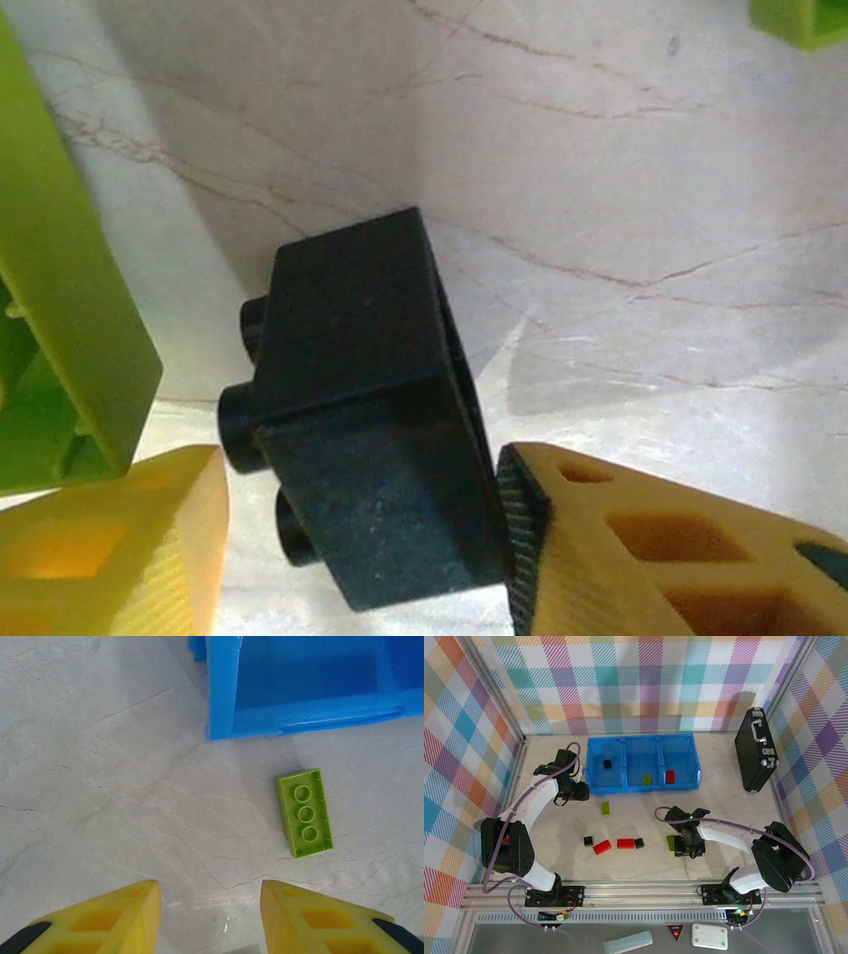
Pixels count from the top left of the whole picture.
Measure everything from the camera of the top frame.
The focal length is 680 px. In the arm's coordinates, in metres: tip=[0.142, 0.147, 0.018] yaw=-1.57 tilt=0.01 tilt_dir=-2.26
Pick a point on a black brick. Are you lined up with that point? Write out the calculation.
Black brick: pixel (361, 413)
Going straight down, the gripper lands at: (363, 480)
Gap right in the picture ≈ -0.001 m
Gap up in the picture ≈ 0.029 m
Picture right, in the arm's axes = (cos(yaw), sin(yaw)) = (cos(-1.57), sin(-1.57)) = (0.001, -1.000)
Picture up, in the arm's axes = (-sin(yaw), cos(yaw)) = (1.000, 0.001)
Move = gap right · picture right + gap up · picture up = -0.001 · (0.001, -1.000) + 0.029 · (1.000, 0.001) = (0.029, 0.001) m
Target = tip + move = (0.142, 0.147) + (0.029, 0.001) = (0.171, 0.148) m
Distance to move = √(0.029² + 0.001²) = 0.029 m
Lined up (within 0.02 m)? 0.029 ≥ 0.02, so no
